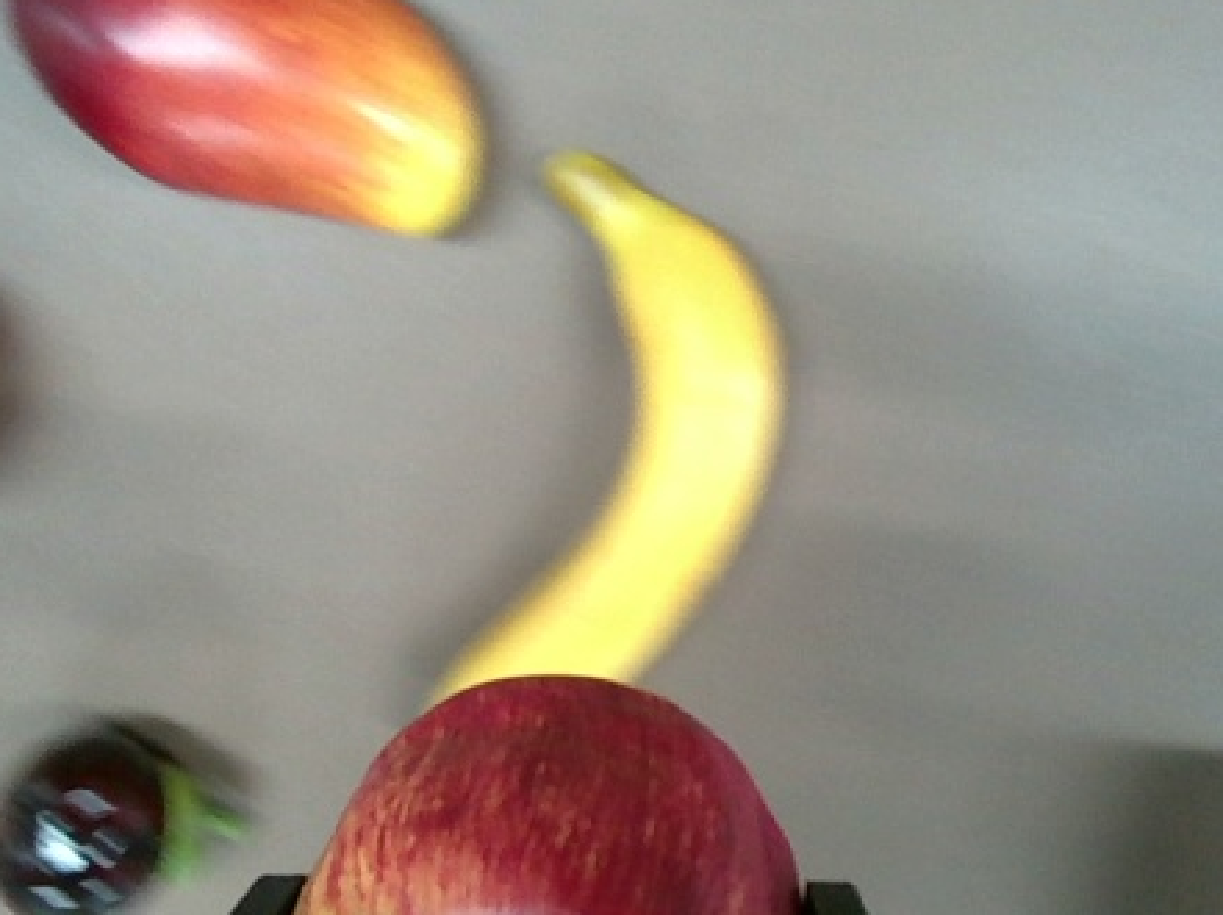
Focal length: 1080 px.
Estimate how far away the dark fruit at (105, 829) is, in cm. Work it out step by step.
Physical size ~ 5.4 cm
Opposite edges: (50, 746), (145, 889)
Size in pixels = sqrt((145 - 50)**2 + (889 - 746)**2) = 172 px
Distance from the camera = focal length * physical size / size in pixels = 1080 * 5.4 / 172 = 33.9 cm
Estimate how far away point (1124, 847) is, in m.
0.392
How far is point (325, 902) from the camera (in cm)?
13.1
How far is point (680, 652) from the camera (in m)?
0.363
